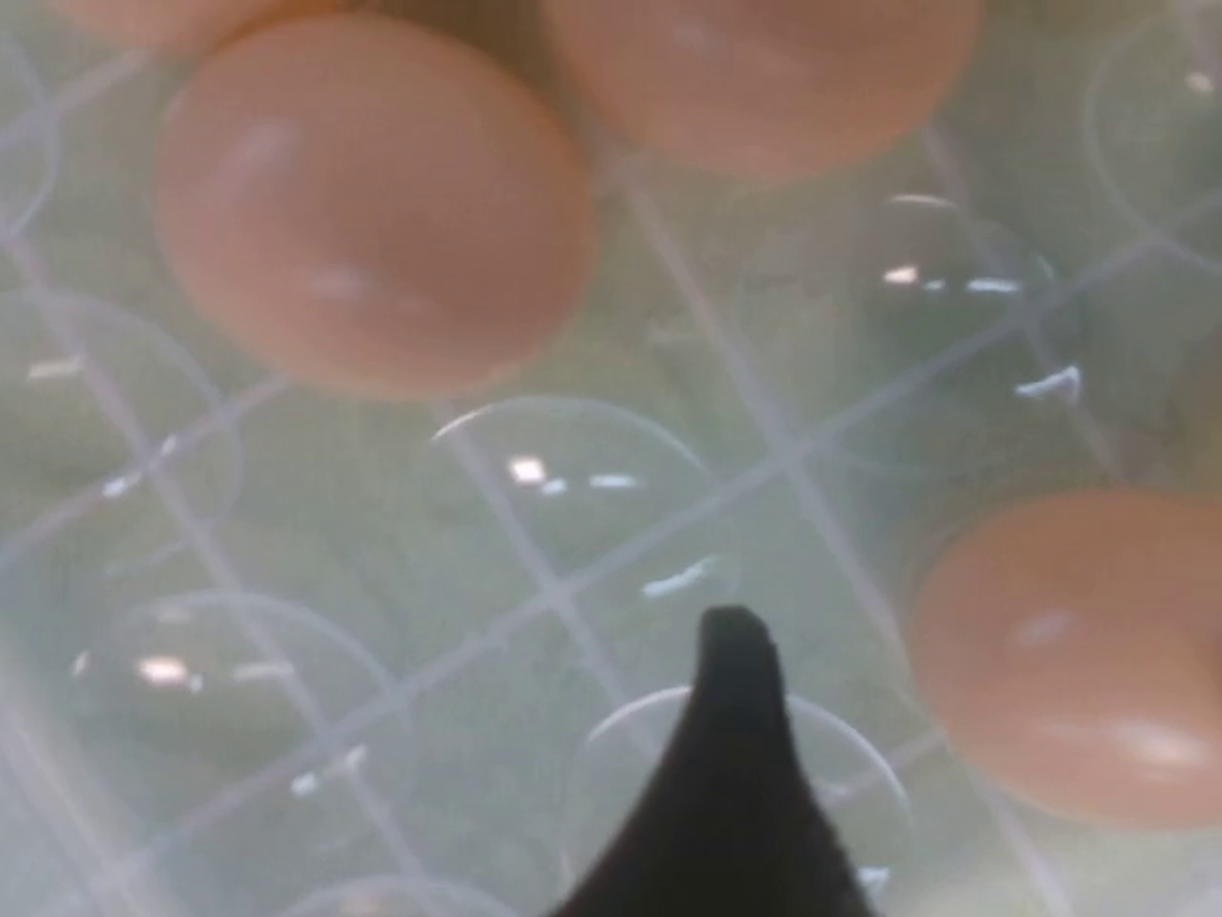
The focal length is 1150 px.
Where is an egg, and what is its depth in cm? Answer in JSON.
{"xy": [1070, 652], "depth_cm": 14.2}
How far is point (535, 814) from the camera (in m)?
0.178
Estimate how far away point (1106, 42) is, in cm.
16.7
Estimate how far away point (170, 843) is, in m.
0.179
